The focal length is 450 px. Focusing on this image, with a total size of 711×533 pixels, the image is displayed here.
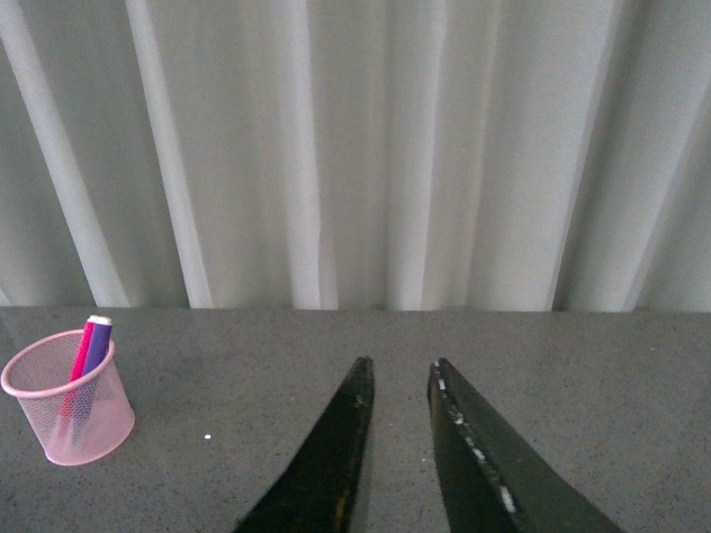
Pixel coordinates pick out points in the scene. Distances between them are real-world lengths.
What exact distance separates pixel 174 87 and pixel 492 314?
0.50 metres

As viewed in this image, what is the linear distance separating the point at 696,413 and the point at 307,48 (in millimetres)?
561

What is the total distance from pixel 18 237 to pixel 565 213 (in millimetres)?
752

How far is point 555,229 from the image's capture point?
1.903ft

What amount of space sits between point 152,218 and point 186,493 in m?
0.40

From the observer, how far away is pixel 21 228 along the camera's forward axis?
63.2 cm

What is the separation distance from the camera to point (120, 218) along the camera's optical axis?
1.987 feet

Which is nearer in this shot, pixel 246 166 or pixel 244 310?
pixel 246 166

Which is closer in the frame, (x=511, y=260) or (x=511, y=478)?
(x=511, y=478)

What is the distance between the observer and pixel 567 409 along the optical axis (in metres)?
0.47

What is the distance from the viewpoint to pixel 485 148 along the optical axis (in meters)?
0.58

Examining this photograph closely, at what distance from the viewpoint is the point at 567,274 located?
0.66 m

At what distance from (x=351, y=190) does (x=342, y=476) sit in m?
0.56

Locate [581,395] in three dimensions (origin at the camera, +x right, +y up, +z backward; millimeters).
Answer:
(250, -143, -491)

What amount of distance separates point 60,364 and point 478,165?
1.728 feet

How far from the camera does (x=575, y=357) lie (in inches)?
21.68

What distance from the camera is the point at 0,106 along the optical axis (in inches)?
21.46

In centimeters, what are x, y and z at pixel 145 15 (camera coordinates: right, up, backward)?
(-21.3, 25.6, -45.3)

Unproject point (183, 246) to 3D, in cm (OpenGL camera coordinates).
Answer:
(-23.1, 2.6, -60.2)

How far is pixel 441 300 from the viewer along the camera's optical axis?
670mm

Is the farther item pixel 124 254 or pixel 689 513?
pixel 124 254

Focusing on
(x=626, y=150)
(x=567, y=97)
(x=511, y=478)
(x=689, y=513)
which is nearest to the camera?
(x=511, y=478)

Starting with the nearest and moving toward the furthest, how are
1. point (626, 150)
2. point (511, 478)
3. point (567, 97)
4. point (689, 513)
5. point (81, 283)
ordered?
1. point (511, 478)
2. point (689, 513)
3. point (567, 97)
4. point (626, 150)
5. point (81, 283)
